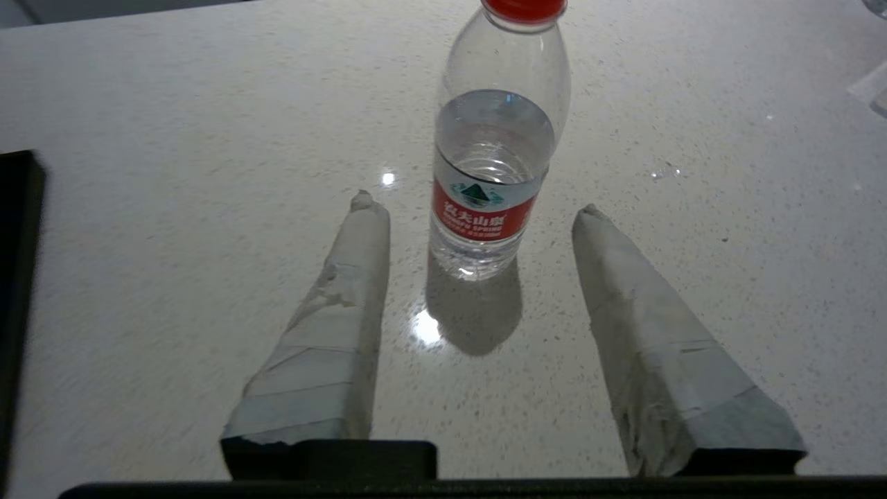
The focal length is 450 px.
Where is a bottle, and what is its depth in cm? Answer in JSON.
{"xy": [503, 99], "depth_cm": 19.3}
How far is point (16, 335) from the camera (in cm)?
27.5
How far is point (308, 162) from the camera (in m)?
0.36
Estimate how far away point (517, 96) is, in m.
0.19
